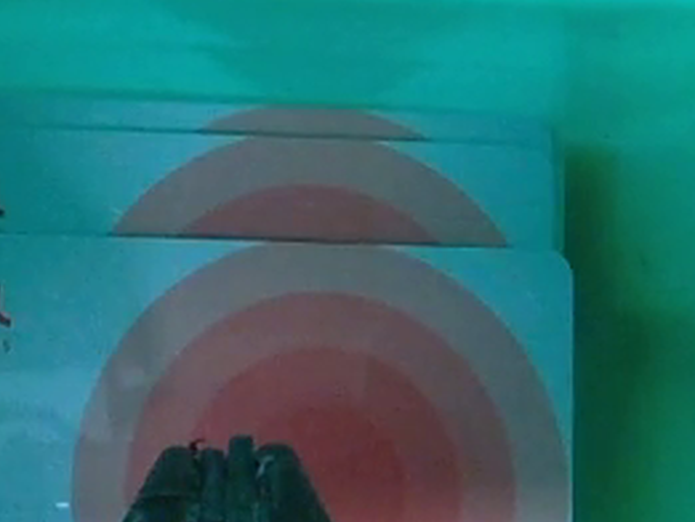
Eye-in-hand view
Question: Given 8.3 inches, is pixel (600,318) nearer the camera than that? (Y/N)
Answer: Y

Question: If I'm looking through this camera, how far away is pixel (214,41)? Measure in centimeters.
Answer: The depth is 8.9 centimeters.

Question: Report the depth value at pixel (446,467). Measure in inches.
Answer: That's 4.6 inches.

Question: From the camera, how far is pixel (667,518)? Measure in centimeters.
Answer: Somewhere near 12.1 centimeters.

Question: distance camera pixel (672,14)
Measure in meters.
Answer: Estimated at 0.072 meters.

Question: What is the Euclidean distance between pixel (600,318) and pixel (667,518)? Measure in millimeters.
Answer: Around 23 millimeters.

